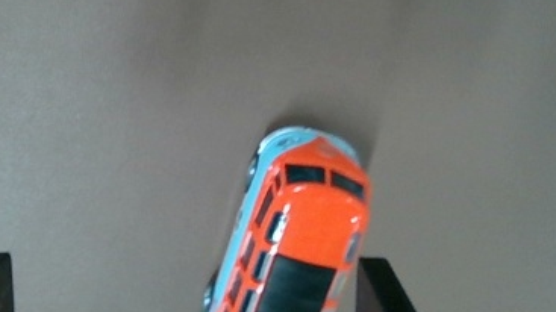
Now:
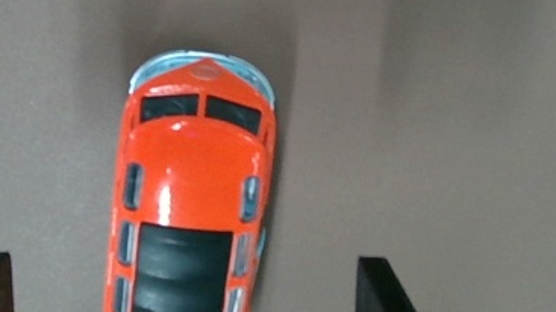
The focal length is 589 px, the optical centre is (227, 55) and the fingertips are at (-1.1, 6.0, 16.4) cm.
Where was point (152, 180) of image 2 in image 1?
[289, 226]
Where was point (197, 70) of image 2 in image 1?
[320, 148]
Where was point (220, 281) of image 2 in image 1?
[319, 302]
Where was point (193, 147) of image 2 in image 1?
[321, 206]
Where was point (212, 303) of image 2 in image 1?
out of view
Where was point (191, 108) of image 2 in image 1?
[320, 177]
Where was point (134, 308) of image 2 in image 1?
out of view
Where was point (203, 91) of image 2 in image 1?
[327, 166]
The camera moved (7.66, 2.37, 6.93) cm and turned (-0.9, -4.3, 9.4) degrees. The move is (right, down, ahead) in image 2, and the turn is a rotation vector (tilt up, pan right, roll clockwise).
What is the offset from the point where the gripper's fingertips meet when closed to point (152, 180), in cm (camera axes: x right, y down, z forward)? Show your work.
Same point in image 1: (289, 226)
Lens distortion: small
Without the rotation = (289, 226) rotated by (0.9, 4.3, -9.4) degrees = (360, 202)
Shift in x = 360 − 152 = 208 px
Pixels from centre = 360 − 227 = 133 px
Depth = (focal length × move right − pixels from centre × move ahead) ÷ shift = (589 × 7.66 − 133 × 6.93) ÷ 208 = (4511.74 − 921.69) ÷ 208 = 3590.05 ÷ 208 = 17.3 cm
Right of the camera = (x − centre x) × depth ÷ focal length = (152 − 227) × 17.3 ÷ 589 = -2.2 cm
Down from the camera = (y − centre y) × depth ÷ focal length = (180 − 55) × 17.3 ÷ 589 = 3.7 cm
Offset = (right, down, depth) − fingertips = (-2.2, 3.7, 17.3) − (-1.1, 6.0, 16.4) = (-1.1, -2.3, 0.9) cm
Would the fingertips close on that exact spot? no
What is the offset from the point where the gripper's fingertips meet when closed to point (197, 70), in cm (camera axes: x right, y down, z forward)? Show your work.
Same point in image 1: (320, 148)
Lens distortion: small
Without the rotation = (320, 148) rotated by (0.9, 4.3, -9.4) degrees = (379, 120)
Shift in x = 379 − 197 = 182 px
Pixels from centre = 379 − 227 = 152 px
Depth = (focal length × move right − pixels from centre × move ahead) ÷ shift = (589 × 7.66 − 152 × 6.93) ÷ 182 = (4511.74 − 1053.36) ÷ 182 = 3458.38 ÷ 182 = 19.0 cm
Right of the camera = (x − centre x) × depth ÷ focal length = (197 − 227) × 19.0 ÷ 589 = -1.0 cm
Down from the camera = (y − centre y) × depth ÷ focal length = (70 − 55) × 19.0 ÷ 589 = 0.5 cm
Offset = (right, down, depth) − fingertips = (-1.0, 0.5, 19.0) − (-1.1, 6.0, 16.4) = (0.1, -5.5, 2.6) cm
Would the fingertips close on that exact spot? no
